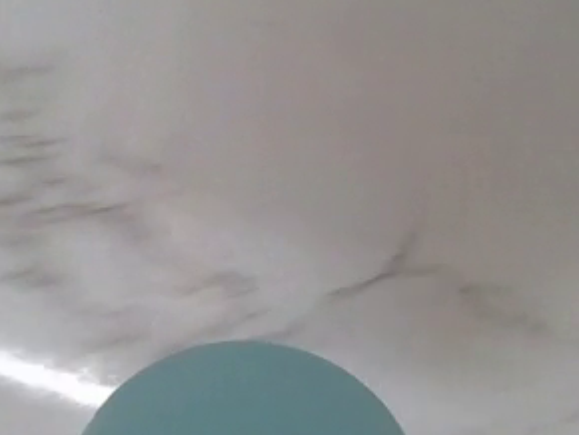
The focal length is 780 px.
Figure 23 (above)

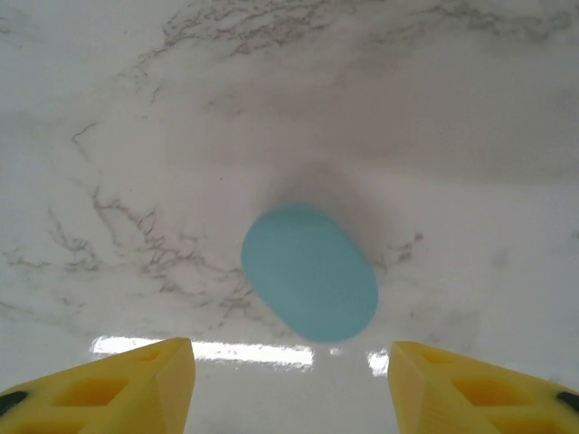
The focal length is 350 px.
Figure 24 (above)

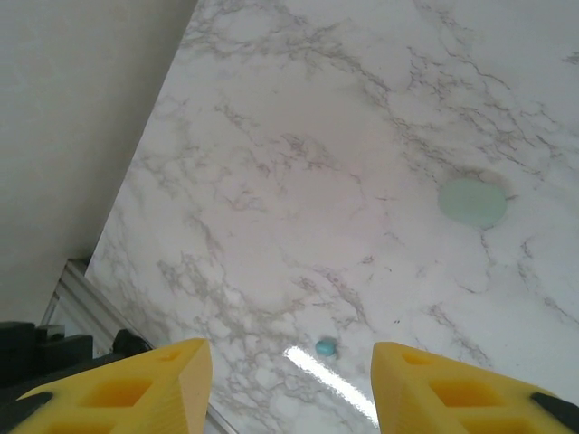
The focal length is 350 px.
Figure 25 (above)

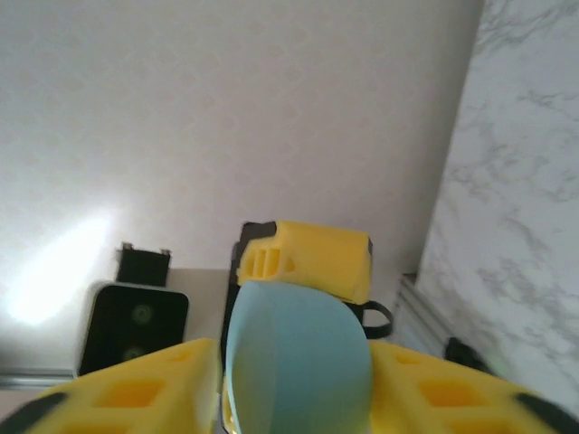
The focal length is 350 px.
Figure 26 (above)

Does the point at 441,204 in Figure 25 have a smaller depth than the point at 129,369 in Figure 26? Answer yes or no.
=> No
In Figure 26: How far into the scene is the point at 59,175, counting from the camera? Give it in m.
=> 0.640 m
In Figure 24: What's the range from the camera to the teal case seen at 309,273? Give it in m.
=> 0.134 m
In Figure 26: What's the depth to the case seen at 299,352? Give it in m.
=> 0.075 m
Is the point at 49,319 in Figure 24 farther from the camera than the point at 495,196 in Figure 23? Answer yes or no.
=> Yes
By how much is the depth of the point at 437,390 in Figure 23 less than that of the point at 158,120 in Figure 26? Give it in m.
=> 0.503 m
